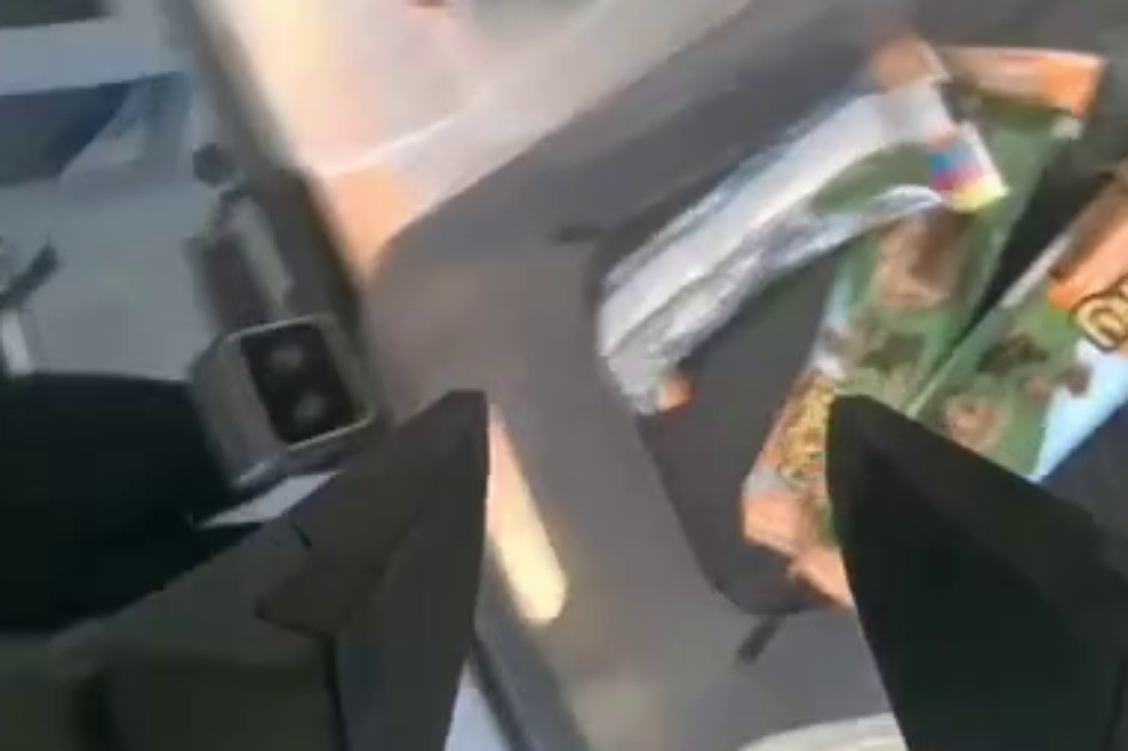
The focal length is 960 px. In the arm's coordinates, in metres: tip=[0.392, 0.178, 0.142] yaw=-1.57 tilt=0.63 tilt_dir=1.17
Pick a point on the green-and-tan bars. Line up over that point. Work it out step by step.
Green-and-tan bars: at (1019, 336)
Spot straight below the gripper: (932, 299)
Error right in the picture ~ 0.019 m
Error up in the picture ~ -0.005 m
Picture right, in the arm's axes = (cos(yaw), sin(yaw)) = (cos(-1.57), sin(-1.57)) = (0.001, -1.000)
Picture up, in the arm's axes = (-sin(yaw), cos(yaw)) = (1.000, 0.001)
Move = error right * picture right + error up * picture up = 0.019 * (0.001, -1.000) + (-0.005) * (1.000, 0.001) = (-0.005, -0.019) m
Goal = tip + move = (0.392, 0.178) + (-0.005, -0.019) = (0.387, 0.159) m
Distance to move = sqrt((-0.005)**2 + (-0.019)**2) = 0.01965 m
Lined up to begin with (within 0.02 m)? 0.01965 < 0.02, so yes
